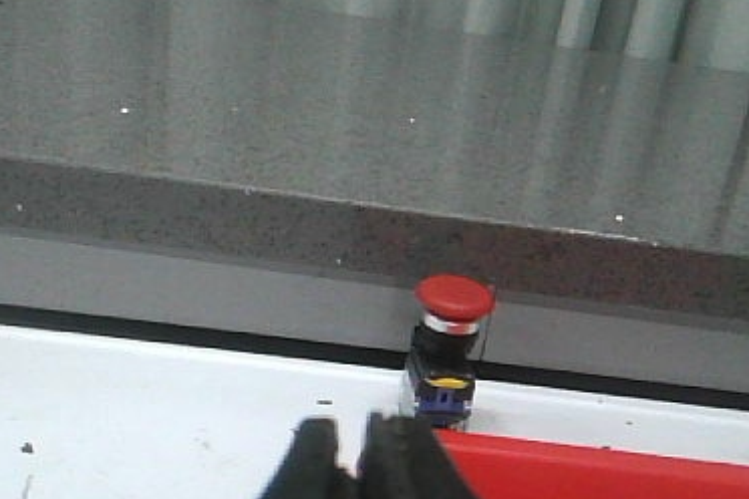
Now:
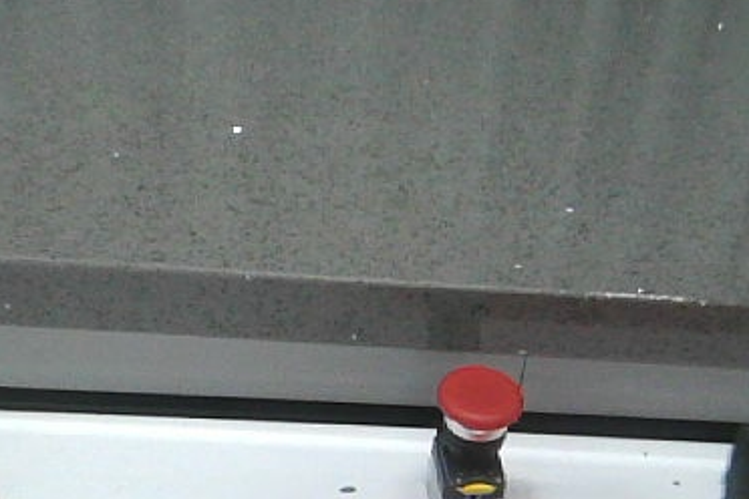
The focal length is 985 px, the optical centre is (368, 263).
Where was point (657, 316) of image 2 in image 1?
[615, 256]
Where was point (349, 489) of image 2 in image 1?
[326, 402]
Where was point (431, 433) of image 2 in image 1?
[403, 371]
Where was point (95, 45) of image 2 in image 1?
[103, 50]
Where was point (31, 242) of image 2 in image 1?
[47, 150]
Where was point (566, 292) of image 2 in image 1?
[534, 227]
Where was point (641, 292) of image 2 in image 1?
[600, 232]
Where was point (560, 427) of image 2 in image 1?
[522, 376]
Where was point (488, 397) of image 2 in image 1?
[463, 295]
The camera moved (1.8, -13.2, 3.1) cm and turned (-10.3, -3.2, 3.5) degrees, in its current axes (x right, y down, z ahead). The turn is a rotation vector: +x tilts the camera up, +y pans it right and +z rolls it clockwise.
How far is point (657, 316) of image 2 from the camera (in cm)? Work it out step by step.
In image 1: (615, 256)
Lens distortion: small
Without the rotation = (615, 256) rotated by (10.3, 3.2, -3.5) degrees = (673, 58)
Shift in y = 58 - 316 = -258 px
Pixels from centre = 58 - 263 = -205 px
Depth = (focal length * move down - pixels from centre * move ahead) / shift = (985 * (-13.2) - (-205) * 3.1) / (-258) = (-13002 - (-635.5)) / (-258) = -12366.5 / (-258) = 47.9 cm
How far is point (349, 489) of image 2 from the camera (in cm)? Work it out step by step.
In image 1: (326, 402)
Lens distortion: small
Without the rotation = (326, 402) rotated by (10.3, 3.2, -3.5) degrees = (384, 225)
Shift in y = 225 - 489 = -264 px
Pixels from centre = 225 - 263 = -38 px
Depth = (focal length * move down - pixels from centre * move ahead) / shift = (985 * (-13.2) - (-38) * 3.1) / (-264) = (-13002 - (-117.8)) / (-264) = -12884.2 / (-264) = 48.8 cm
